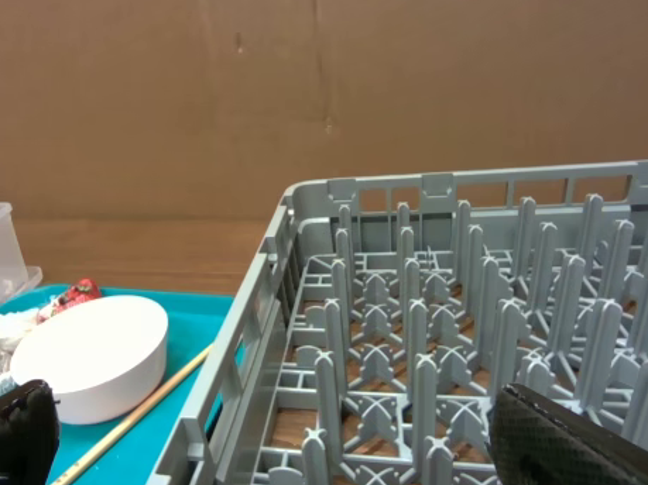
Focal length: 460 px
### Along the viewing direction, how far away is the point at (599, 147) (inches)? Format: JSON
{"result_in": 21.6}

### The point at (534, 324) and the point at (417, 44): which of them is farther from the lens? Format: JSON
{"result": "point at (417, 44)"}

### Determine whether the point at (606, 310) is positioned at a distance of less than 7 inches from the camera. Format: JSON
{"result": false}

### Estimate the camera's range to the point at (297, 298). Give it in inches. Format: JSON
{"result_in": 17.1}

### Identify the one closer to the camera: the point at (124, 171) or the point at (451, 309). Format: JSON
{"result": "point at (451, 309)"}

